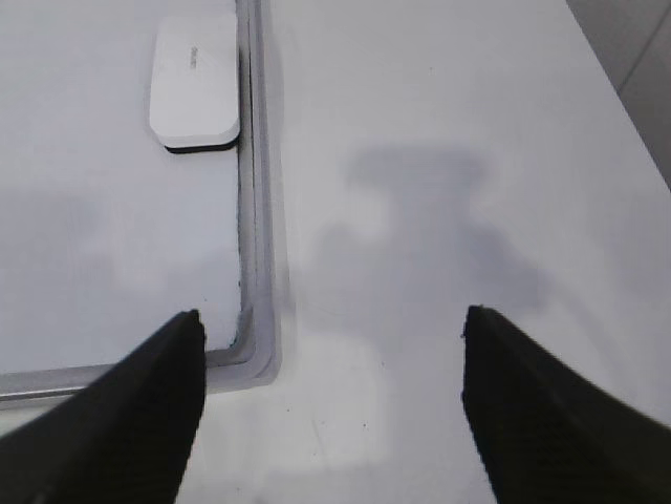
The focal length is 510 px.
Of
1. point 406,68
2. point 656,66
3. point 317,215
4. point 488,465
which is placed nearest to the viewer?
point 488,465

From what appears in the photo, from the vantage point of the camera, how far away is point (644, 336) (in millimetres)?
315

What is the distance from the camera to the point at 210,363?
0.959 ft

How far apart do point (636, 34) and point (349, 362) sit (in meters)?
0.704

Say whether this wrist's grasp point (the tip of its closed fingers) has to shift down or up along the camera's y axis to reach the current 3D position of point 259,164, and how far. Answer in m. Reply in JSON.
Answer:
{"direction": "up", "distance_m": 0.075}

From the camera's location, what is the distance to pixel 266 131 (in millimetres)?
400

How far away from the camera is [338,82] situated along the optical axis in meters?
0.429

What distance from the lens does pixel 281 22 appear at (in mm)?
468

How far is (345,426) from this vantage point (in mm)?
288

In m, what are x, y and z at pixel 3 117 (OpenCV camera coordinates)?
(-0.258, -0.089, 0.400)

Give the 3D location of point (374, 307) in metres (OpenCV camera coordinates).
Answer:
(0.023, 0.047, 0.325)

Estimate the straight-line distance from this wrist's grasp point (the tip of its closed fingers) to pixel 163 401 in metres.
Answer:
0.041

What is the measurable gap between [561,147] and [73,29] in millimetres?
421

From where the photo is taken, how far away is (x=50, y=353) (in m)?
0.301

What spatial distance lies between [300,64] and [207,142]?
0.408 feet

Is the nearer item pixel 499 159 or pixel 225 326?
pixel 225 326

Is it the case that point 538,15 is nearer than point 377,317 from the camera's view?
No

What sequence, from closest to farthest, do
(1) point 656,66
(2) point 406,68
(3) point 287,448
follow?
1. (3) point 287,448
2. (2) point 406,68
3. (1) point 656,66

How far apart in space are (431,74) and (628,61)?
50.5 cm

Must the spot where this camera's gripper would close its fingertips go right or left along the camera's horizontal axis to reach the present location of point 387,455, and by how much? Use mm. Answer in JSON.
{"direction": "right", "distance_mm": 28}

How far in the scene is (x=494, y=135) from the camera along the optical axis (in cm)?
39.9

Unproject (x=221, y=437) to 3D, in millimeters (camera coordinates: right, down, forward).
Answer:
(-64, 112, 284)

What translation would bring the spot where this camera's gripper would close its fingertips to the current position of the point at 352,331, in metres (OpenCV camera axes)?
(0.010, 0.035, 0.196)

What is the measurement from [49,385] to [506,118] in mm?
363

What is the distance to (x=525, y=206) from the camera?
36.6 cm

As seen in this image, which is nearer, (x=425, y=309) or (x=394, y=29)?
(x=425, y=309)

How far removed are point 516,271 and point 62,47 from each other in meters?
0.410
